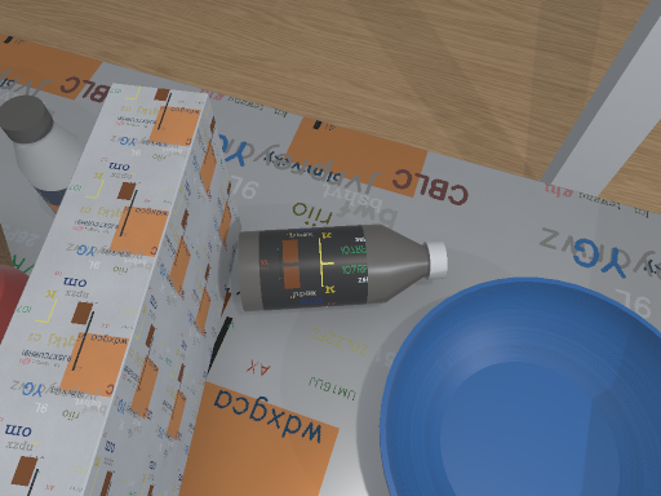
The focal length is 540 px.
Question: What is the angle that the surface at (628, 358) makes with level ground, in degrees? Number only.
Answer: 47

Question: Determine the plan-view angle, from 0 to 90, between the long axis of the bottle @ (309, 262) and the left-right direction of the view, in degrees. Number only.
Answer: 4

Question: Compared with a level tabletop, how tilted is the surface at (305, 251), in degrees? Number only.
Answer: 2

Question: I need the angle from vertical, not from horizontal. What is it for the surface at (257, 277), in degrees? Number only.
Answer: 56

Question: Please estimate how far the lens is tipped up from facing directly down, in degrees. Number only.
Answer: 28

